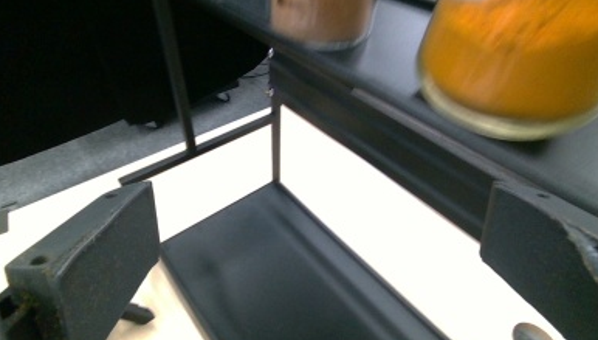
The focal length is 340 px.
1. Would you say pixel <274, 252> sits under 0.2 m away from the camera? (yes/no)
No.
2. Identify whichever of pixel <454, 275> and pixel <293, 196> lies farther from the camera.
Pixel <293, 196>.
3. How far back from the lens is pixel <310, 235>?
~0.43 m.
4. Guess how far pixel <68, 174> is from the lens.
~1.31 m.
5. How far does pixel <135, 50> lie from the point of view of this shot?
~1.08 m.
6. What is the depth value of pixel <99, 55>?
~1.03 m.
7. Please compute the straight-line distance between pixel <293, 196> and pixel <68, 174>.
~1.23 m.
